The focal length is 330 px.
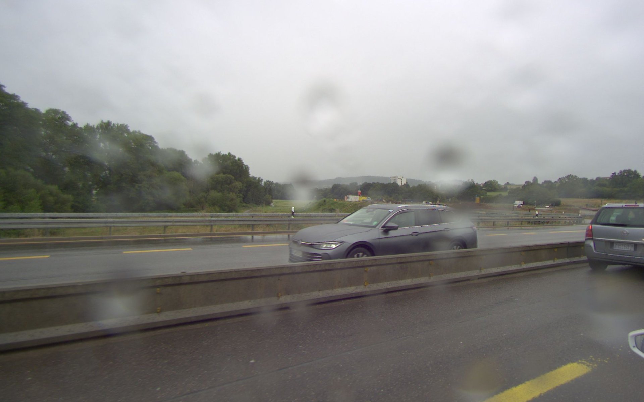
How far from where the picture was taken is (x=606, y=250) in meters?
6.95

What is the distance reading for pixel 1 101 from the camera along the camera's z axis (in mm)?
65285

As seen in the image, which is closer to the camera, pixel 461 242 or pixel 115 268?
pixel 461 242

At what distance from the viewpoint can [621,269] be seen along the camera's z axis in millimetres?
6704

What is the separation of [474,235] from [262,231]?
10.2m

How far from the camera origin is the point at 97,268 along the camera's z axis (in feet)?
42.6

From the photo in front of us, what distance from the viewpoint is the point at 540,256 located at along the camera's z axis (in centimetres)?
805

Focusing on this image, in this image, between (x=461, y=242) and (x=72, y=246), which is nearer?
(x=461, y=242)

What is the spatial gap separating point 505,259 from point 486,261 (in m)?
0.69

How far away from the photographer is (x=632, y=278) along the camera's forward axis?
21.6 ft

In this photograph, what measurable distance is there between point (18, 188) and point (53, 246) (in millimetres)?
73883

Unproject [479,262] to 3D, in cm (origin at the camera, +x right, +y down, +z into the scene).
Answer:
(323, 118, 690)

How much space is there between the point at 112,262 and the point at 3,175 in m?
74.7

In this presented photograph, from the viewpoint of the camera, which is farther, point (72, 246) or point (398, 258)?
point (72, 246)

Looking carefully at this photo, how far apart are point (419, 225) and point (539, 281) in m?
3.55

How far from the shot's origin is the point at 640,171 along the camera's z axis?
658 cm

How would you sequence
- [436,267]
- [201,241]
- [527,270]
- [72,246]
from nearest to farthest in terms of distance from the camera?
[436,267], [527,270], [72,246], [201,241]

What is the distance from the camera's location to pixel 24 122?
68852 mm

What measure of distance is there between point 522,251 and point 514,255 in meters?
0.24

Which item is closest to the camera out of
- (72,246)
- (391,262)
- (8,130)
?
(391,262)

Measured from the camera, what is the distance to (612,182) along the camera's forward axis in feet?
22.8

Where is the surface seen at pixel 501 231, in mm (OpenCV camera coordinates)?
(4237, 641, 7914)

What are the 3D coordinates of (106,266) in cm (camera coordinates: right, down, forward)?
(-866, 241, 1312)
